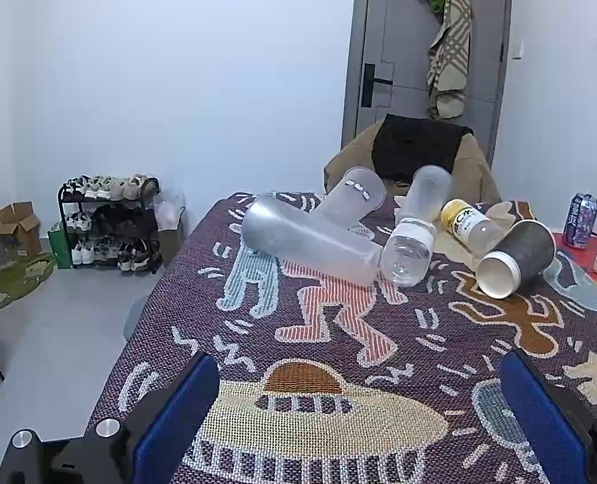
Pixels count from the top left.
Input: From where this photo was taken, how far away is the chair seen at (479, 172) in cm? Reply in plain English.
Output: The chair seen at (479, 172) has a depth from the camera of 95.8 cm.
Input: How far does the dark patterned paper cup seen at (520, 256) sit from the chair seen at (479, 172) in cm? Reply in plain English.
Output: The chair seen at (479, 172) and the dark patterned paper cup seen at (520, 256) are 66.4 cm apart.
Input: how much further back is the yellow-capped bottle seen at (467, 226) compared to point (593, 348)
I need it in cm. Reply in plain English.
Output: Measured from the camera, the yellow-capped bottle seen at (467, 226) sits behind point (593, 348) by 23.4 cm.
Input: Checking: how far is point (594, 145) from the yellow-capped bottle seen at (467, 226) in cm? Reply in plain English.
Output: As the crow flies, point (594, 145) to the yellow-capped bottle seen at (467, 226) is 99.9 cm.
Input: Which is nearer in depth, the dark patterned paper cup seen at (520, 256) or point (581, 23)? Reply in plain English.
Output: In the comparison between the dark patterned paper cup seen at (520, 256) and point (581, 23), the closer to the camera is the dark patterned paper cup seen at (520, 256).
